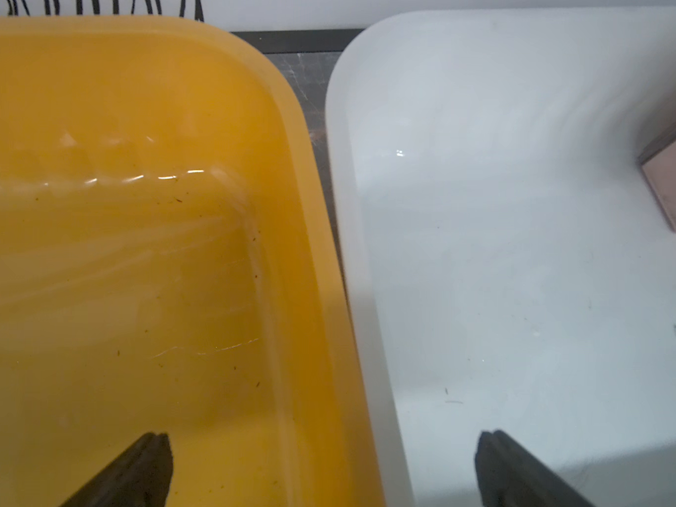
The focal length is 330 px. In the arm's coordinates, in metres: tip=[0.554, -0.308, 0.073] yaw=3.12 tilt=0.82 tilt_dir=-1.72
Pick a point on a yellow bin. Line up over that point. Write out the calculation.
Yellow bin: pixel (95, 278)
Spot straight below the gripper: (321, 445)
Error right in the picture: about -0.099 m
Error up in the picture: about 0.061 m
Picture right, in the arm's axes = (cos(yaw), sin(yaw)) = (cos(3.12), sin(3.12)) = (-1.000, 0.022)
Picture up, in the arm's axes = (-sin(yaw), cos(yaw)) = (-0.022, -1.000)
Move = error right * picture right + error up * picture up = -0.099 * (-1.000, 0.022) + 0.061 * (-0.022, -1.000) = (0.098, -0.063) m
New position = tip + move = (0.554, -0.308) + (0.098, -0.063) = (0.652, -0.371) m
Distance to move = sqrt(0.098^2 + (-0.063)^2) = 0.117 m
Lined up already (within 0.02 m)? 0.117 >= 0.02, so no
